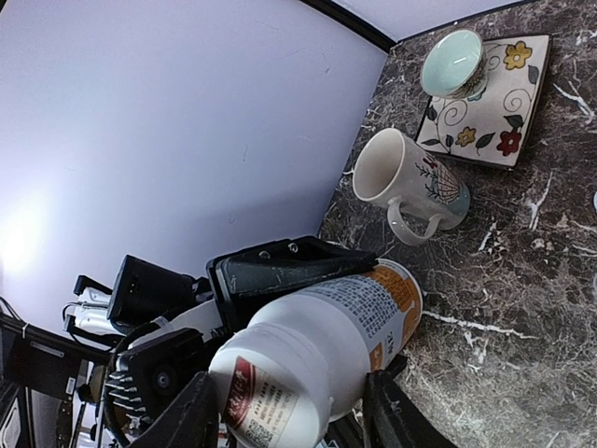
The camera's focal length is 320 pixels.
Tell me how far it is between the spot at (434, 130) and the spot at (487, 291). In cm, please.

26.9 cm.

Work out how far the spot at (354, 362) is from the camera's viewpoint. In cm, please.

9.6 cm.

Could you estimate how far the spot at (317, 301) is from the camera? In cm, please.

10.8 cm.

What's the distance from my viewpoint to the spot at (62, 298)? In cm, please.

62.0 cm.

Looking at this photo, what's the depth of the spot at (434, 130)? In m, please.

0.456 m.

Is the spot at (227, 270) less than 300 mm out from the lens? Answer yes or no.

Yes.

